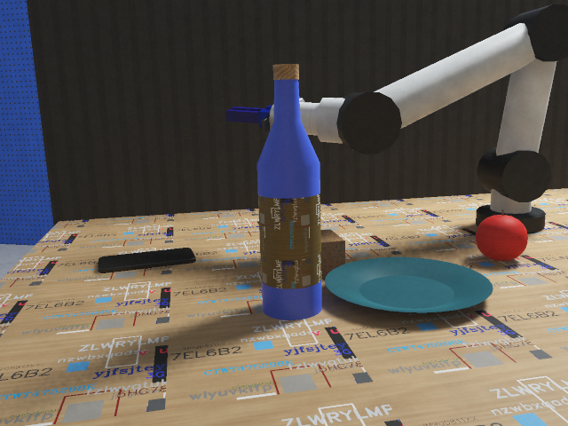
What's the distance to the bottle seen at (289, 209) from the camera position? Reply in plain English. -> Around 62 cm.
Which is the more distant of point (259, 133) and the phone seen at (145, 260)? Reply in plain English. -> Point (259, 133).
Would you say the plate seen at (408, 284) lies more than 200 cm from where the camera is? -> No.
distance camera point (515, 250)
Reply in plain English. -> I'd estimate 82 cm.
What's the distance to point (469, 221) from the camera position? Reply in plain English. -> The depth is 112 cm.
